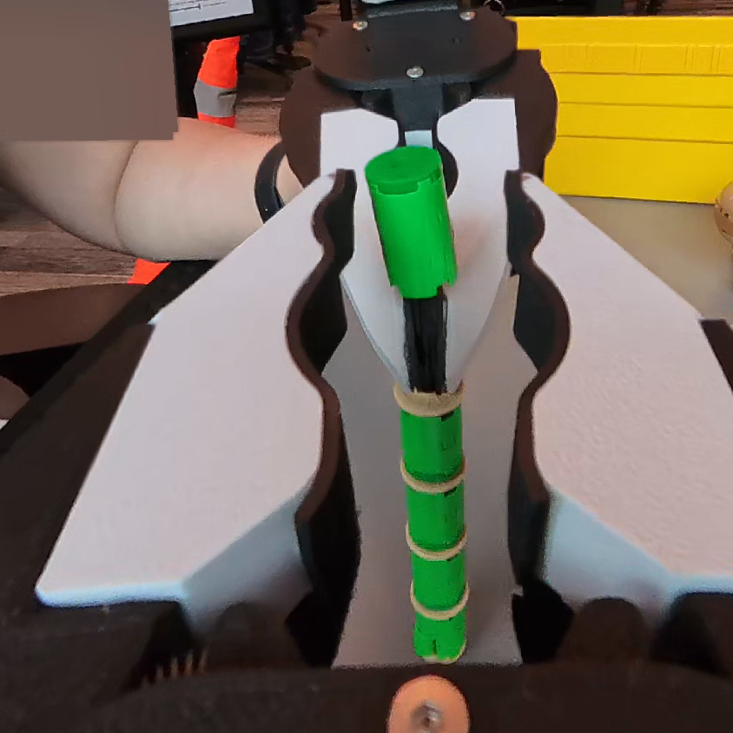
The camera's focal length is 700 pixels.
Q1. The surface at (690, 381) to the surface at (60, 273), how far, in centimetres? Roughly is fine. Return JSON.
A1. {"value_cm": 216}

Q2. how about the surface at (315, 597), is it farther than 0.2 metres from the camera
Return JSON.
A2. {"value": true}

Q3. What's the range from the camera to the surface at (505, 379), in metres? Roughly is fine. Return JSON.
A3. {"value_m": 0.35}

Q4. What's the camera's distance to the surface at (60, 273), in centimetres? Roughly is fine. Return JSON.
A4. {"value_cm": 203}

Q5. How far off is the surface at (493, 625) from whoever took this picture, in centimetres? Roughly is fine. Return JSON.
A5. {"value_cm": 25}

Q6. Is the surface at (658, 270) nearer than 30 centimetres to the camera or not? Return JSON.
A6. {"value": false}

